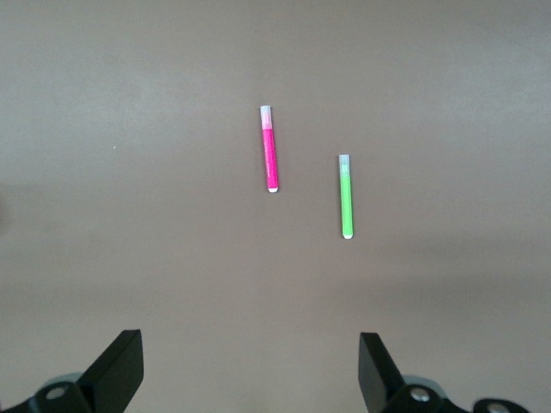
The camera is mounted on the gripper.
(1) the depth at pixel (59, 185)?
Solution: 0.602 m
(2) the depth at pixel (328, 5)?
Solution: 0.545 m
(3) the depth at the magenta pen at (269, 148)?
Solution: 0.577 m
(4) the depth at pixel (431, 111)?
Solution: 0.560 m
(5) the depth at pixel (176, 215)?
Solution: 0.600 m
